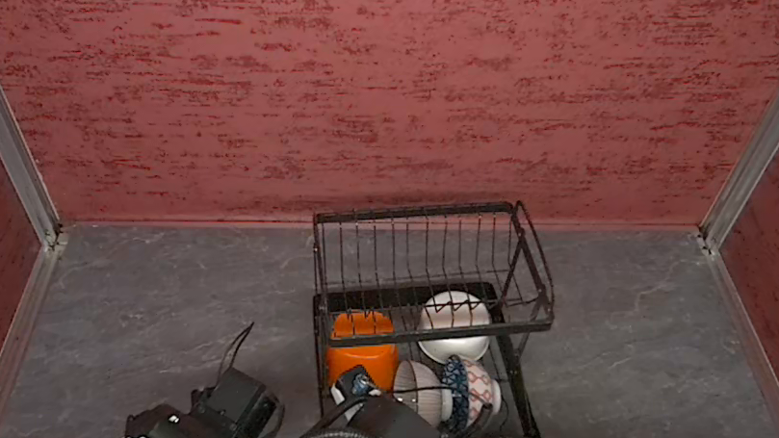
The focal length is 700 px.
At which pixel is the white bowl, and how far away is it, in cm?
(471, 348), 100.7 cm
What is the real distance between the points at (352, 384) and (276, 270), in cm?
51.7
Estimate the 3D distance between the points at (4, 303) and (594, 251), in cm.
99.9
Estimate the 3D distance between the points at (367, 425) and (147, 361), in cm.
56.6
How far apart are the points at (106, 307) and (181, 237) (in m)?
0.185
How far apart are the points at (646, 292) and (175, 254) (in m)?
0.798
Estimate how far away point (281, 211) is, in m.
1.255
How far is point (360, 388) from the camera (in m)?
0.687
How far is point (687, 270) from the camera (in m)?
1.188
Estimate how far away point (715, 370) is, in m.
1.061
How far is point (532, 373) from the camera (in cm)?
105.4
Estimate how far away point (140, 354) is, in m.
1.069
